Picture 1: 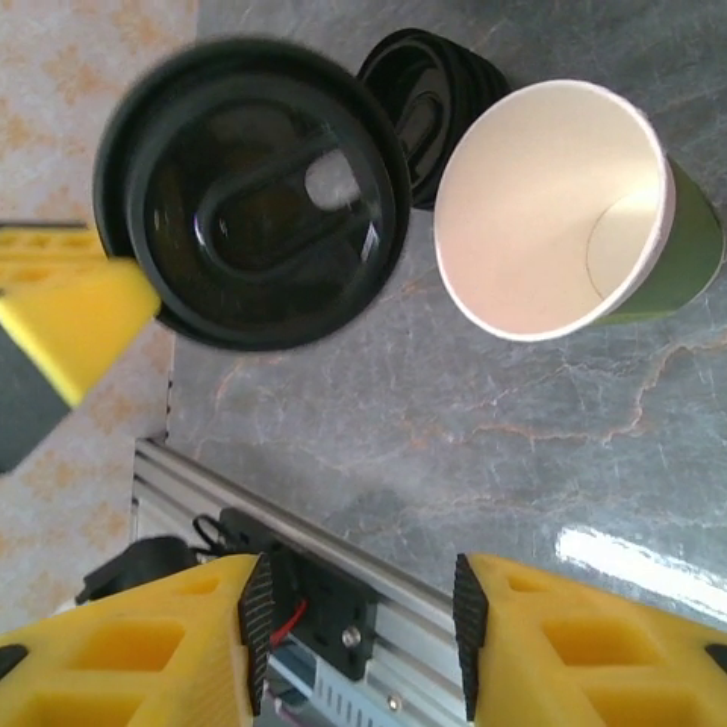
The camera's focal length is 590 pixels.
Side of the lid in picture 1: left.
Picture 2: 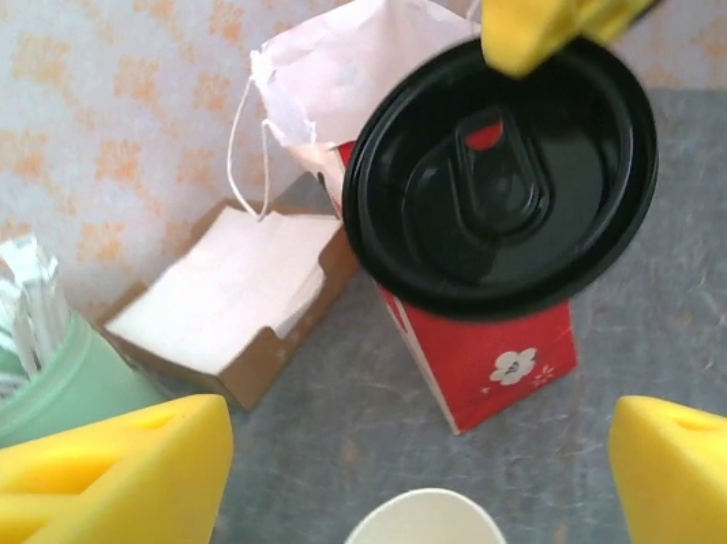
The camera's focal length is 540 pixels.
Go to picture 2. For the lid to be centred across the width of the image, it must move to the left.
